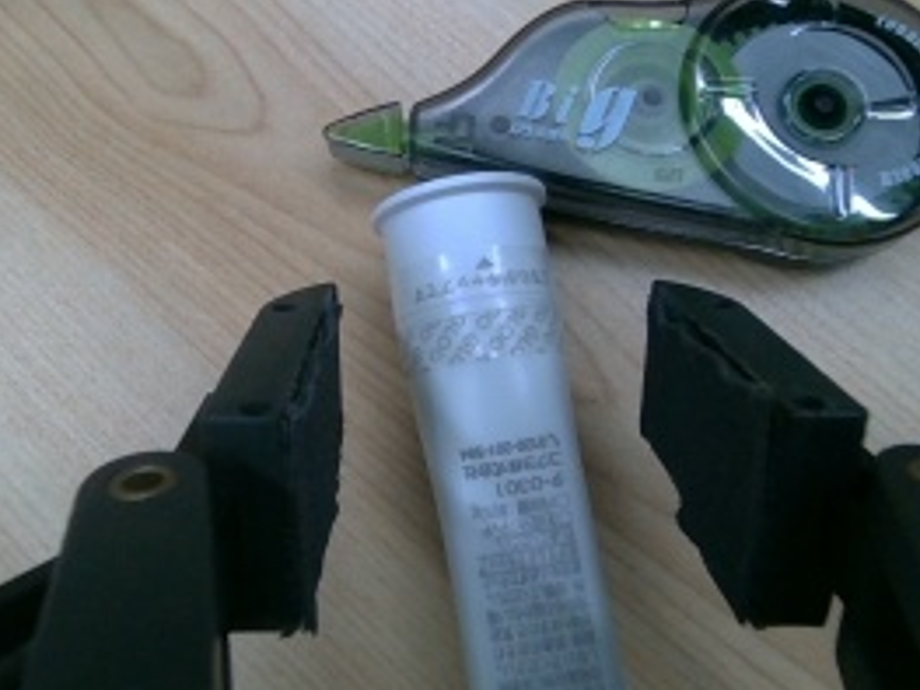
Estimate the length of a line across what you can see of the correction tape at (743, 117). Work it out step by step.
True span ≈ 3.9 cm
Edge pixels: (632, 227), (680, 0)
Apparent span = √((680 − 632)² + (227 − 0)²) = 232 px
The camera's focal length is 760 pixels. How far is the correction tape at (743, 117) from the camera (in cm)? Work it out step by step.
Distance from the camera = focal length × true span ÷ apparent span = 760 × 3.9 ÷ 232 = 12.8 cm
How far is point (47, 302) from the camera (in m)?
0.128
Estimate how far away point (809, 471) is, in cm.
6.9
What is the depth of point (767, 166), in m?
0.120
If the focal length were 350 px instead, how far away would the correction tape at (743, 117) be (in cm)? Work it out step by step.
Distance from the camera = focal length × true span ÷ apparent span = 350 × 3.9 ÷ 232 = 5.9 cm
